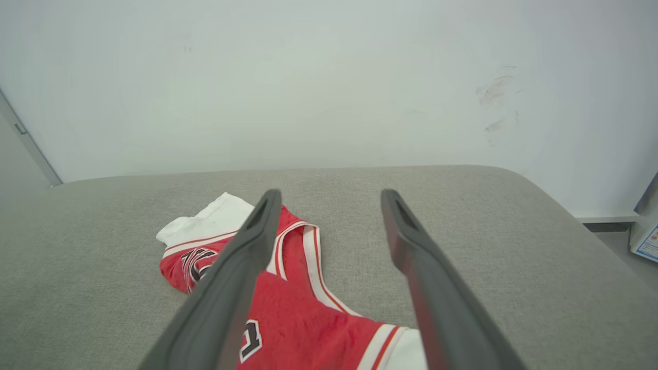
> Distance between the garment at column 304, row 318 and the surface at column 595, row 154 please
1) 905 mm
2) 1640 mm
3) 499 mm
1)
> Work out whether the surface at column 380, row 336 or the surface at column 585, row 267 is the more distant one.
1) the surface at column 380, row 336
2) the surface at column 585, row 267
2)
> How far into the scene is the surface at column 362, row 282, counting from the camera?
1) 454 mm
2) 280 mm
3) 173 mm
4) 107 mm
2)
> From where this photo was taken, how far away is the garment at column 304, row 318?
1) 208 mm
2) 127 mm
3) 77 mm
1)
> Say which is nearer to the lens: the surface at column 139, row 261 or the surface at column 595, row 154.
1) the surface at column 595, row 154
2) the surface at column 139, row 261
2)
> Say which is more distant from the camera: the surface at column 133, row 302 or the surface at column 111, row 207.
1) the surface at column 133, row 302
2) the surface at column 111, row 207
2)
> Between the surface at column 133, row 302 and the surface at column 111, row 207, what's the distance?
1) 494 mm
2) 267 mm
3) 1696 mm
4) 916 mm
2)
